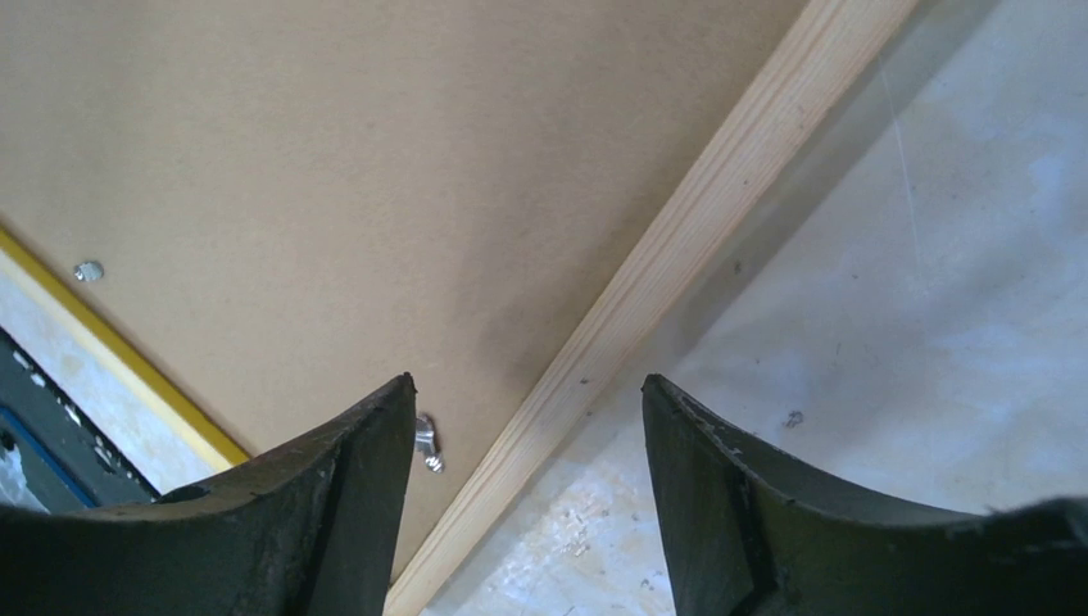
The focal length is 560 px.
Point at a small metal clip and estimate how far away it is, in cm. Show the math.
Position in the image: (429, 449)
Opposite edges: (419, 416), (434, 471)
Size in the image = √((434 − 419)² + (471 − 416)²) = 57 px
True size ≈ 2.0 cm
Depth = focal length × true size ÷ size in the image = 560 × 2.0 ÷ 57 = 19.6 cm
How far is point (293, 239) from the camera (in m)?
0.19
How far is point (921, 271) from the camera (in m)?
0.12
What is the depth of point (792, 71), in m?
0.12
